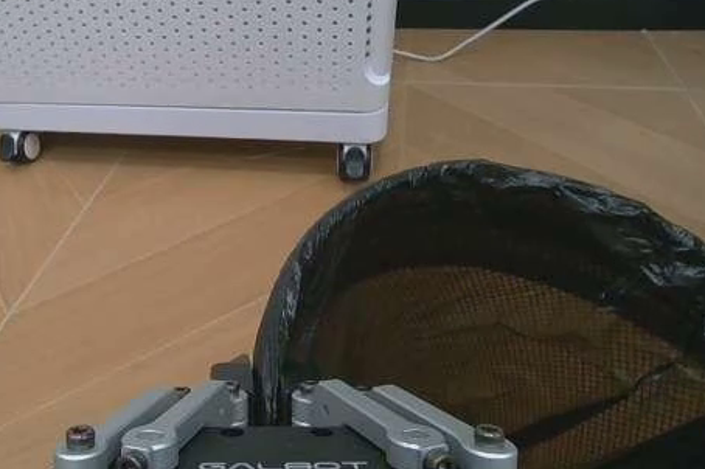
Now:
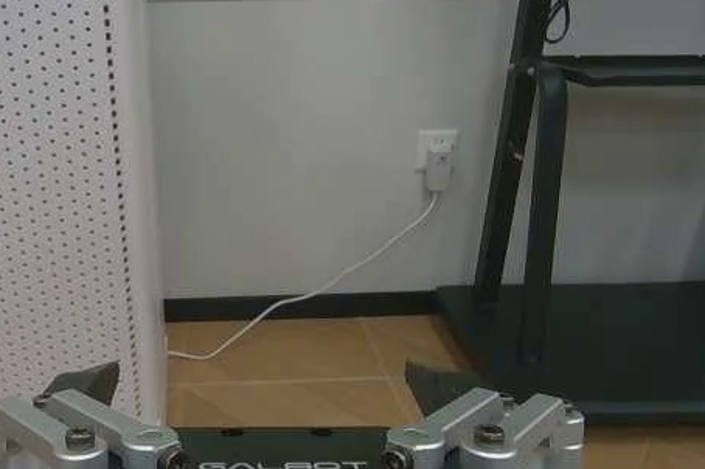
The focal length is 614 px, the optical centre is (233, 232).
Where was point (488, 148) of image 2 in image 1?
out of view
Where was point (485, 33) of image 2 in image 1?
out of view
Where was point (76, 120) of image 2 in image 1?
out of view
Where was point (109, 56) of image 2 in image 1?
out of view
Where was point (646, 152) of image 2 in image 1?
out of view
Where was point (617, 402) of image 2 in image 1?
out of view
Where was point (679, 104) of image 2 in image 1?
out of view
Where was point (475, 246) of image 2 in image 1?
out of view
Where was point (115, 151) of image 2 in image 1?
out of view
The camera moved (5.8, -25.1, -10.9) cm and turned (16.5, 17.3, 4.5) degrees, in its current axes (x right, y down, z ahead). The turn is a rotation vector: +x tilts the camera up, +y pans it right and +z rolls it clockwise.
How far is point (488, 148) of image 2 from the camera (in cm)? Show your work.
Match in image 1: out of view, so can't triangulate
Depth by eye ≈ 128.6 cm
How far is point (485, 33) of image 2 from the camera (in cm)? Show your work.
Match in image 1: out of view, so can't triangulate
Depth by eye ≈ 119.2 cm
